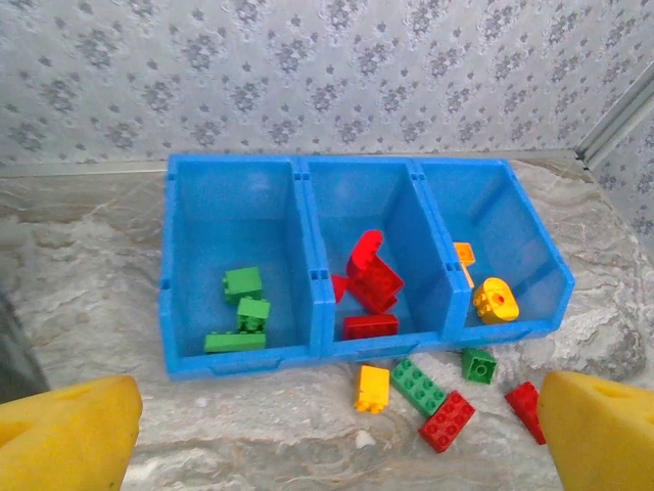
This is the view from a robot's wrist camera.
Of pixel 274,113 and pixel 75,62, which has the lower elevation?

pixel 274,113

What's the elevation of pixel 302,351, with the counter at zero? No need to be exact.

6 cm

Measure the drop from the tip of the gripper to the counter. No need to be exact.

37 cm

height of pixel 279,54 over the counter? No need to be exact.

16 cm

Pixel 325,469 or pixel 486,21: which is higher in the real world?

pixel 486,21

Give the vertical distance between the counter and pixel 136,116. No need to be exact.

7 cm

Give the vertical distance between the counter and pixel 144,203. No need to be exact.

0 cm

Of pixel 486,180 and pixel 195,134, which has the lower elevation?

pixel 195,134

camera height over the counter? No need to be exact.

46 cm

